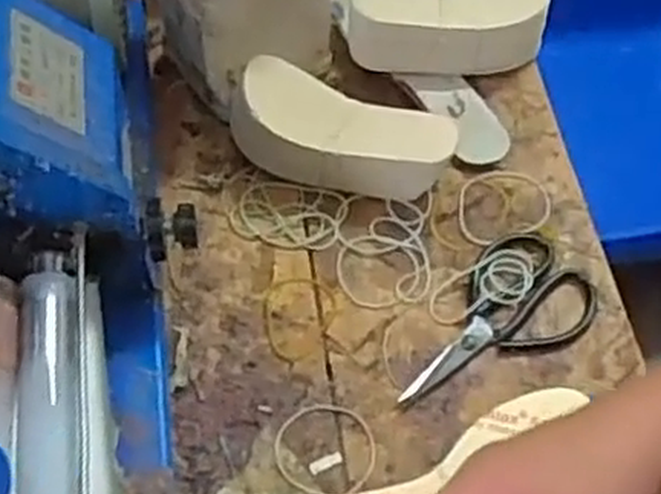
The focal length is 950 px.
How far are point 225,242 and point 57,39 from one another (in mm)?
219

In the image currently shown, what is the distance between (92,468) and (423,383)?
0.250 meters

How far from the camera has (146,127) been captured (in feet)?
2.627

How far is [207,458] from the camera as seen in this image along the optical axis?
0.679 meters

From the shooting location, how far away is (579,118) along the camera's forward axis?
162.4cm

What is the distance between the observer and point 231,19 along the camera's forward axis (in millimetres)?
757

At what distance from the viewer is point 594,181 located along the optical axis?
1.585 metres

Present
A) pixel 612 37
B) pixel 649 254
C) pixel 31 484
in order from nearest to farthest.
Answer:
pixel 31 484 < pixel 649 254 < pixel 612 37

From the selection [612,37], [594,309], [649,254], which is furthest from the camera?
[612,37]

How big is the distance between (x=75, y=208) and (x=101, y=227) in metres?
0.025

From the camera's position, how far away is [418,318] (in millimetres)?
734

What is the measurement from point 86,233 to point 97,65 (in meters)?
0.132

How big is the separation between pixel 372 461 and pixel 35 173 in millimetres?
307

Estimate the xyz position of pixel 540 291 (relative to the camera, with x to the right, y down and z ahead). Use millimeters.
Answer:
(163, 34, 747)

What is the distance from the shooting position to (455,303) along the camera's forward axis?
2.440 feet

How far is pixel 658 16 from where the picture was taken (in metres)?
1.634

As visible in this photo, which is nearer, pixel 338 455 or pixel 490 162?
pixel 338 455

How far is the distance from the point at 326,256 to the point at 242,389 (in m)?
0.130

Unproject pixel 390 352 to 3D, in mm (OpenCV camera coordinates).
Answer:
(45, 79, 721)

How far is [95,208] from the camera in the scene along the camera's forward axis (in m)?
0.601

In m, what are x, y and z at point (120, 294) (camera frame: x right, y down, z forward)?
(-0.153, 0.034, 0.686)

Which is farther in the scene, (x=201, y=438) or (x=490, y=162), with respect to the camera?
(x=490, y=162)

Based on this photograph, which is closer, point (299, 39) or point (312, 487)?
point (312, 487)
